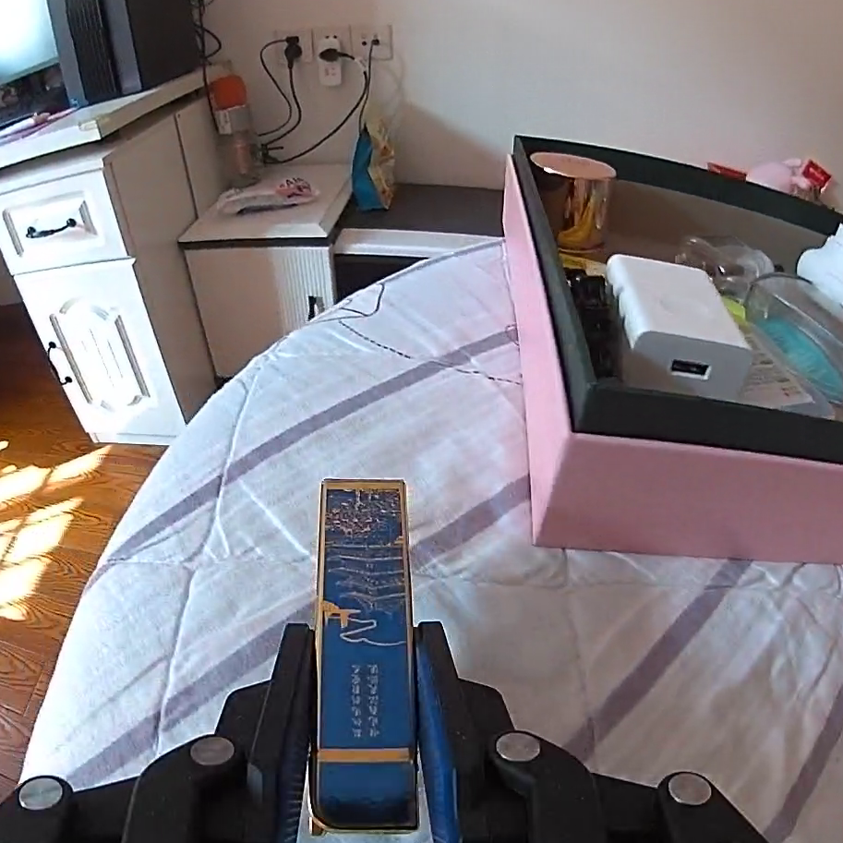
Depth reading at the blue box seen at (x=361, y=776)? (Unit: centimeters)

9.1

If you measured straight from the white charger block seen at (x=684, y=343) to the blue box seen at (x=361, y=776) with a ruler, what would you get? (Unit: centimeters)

13.7

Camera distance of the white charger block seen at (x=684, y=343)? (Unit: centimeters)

13.7

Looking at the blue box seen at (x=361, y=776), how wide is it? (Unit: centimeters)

1.8

